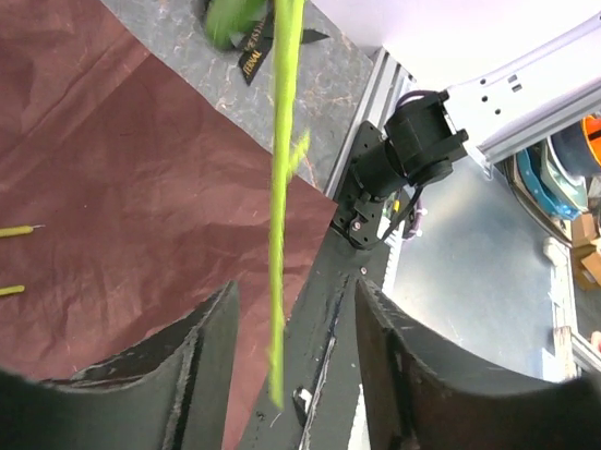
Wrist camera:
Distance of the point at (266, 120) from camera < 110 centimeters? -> yes
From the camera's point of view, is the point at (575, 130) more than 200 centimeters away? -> no
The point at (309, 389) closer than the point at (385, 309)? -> no
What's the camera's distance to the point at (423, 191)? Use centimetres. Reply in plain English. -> Around 65 centimeters.
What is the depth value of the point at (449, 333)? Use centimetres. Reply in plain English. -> About 56 centimeters from the camera.
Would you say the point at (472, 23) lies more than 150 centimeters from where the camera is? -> no
